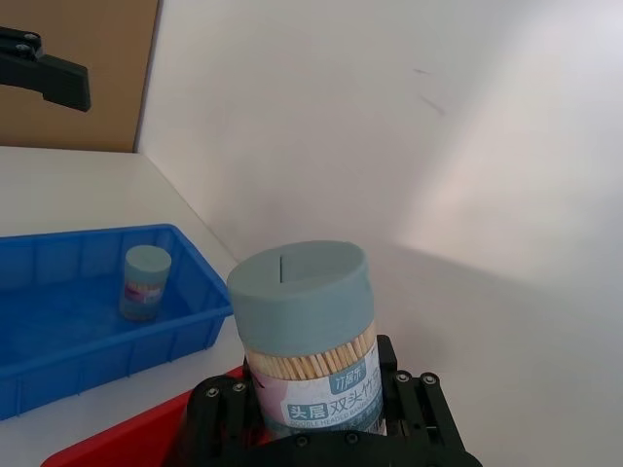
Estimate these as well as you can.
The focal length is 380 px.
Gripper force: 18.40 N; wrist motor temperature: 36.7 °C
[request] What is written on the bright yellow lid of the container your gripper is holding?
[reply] The lid is grey-green, not yellow.
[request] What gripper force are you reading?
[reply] 18.40 N
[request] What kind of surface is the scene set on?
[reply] Things are on a plain white surface next to a pale wall.
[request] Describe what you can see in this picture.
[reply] My black gripper is holding a container of toothpicks with a grey-green lid, with part of a red container below it and a blue tray holding a similar container to the left on a white surface.
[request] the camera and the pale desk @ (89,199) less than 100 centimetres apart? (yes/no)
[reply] yes
